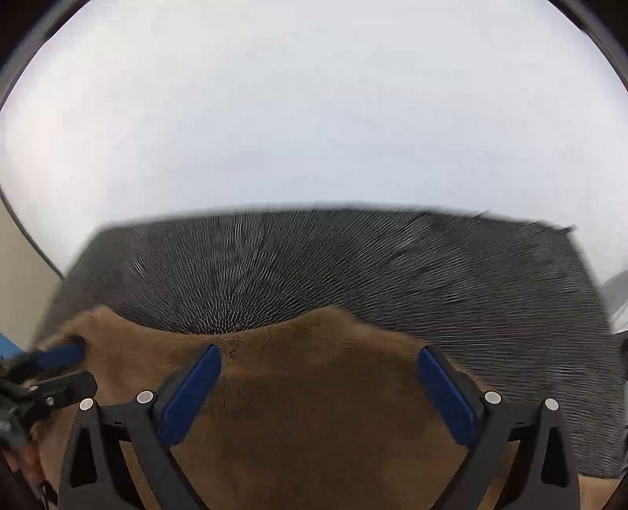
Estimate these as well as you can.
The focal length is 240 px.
### Give me the depth of the surface at [333, 286].
14.9 centimetres

### Are the camera and the surface at [367, 137] separated by more than 10 centimetres? Return a boolean.
true

### Which lies at the greater depth: the surface at [272, 91] or the surface at [143, 365]?
the surface at [272, 91]

### depth of the surface at [350, 292]
14.5 centimetres

